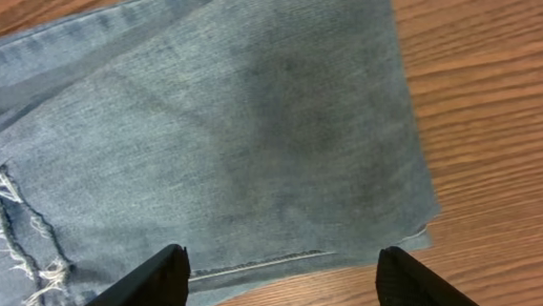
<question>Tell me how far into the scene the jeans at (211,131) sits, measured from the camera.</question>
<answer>23.1 cm</answer>
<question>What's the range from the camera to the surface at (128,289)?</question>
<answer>6.8 cm</answer>
